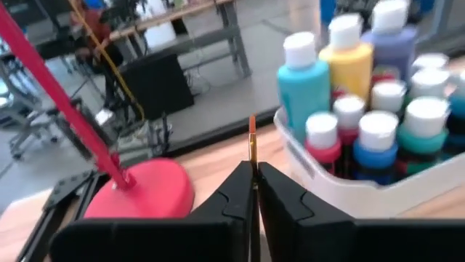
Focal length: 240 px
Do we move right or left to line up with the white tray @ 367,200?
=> right
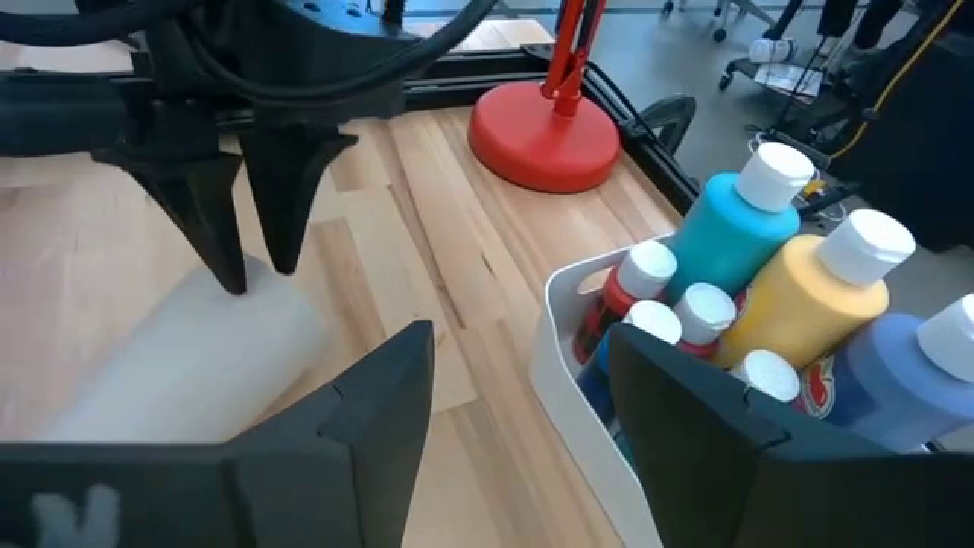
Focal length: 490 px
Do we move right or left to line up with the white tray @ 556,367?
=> right
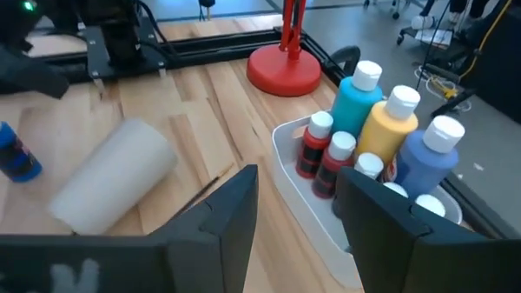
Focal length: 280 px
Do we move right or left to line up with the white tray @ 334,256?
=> right
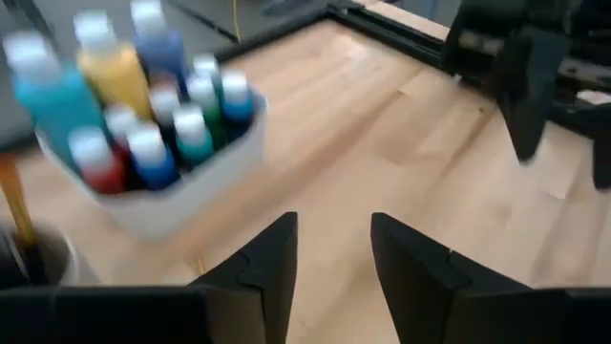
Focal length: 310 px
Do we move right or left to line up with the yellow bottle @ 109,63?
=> left
